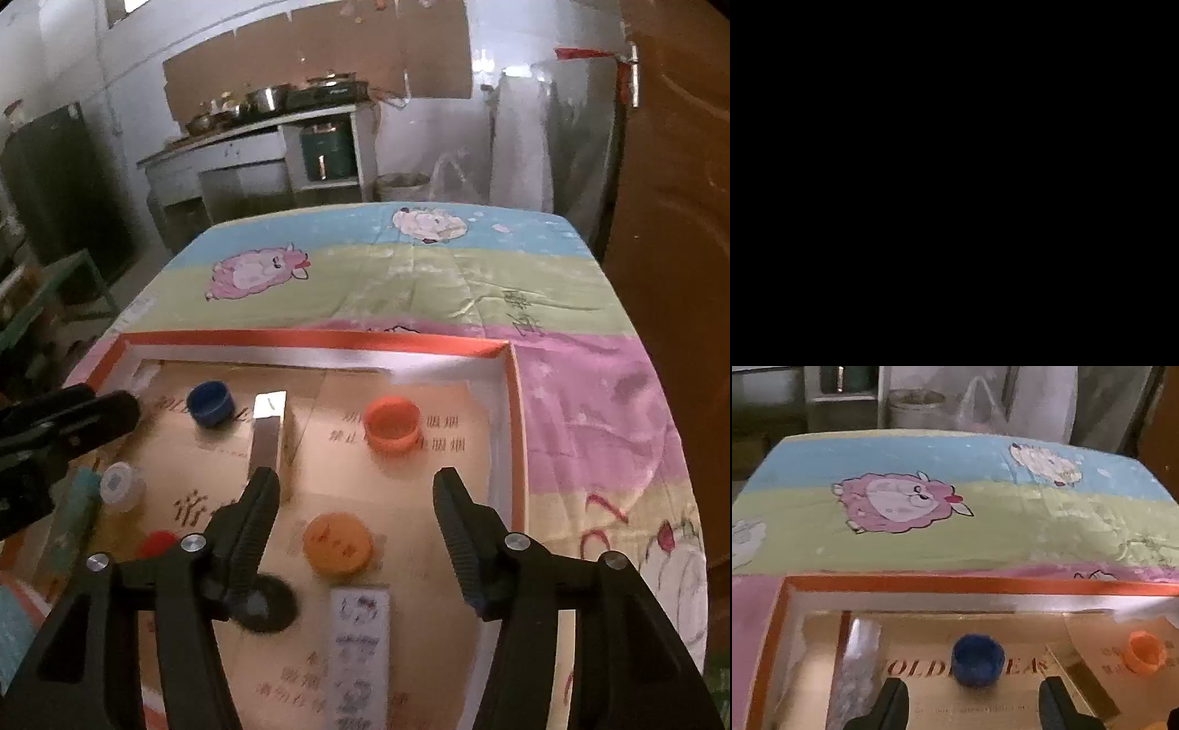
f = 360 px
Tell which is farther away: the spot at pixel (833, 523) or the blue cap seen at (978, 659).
spot at pixel (833, 523)
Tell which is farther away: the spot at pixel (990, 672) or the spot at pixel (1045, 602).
spot at pixel (1045, 602)
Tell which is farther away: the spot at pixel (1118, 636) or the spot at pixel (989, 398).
spot at pixel (989, 398)
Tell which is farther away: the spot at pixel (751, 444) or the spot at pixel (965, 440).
spot at pixel (751, 444)
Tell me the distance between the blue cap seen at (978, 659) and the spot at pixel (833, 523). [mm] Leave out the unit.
180
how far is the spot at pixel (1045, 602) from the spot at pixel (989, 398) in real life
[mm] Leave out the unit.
1071
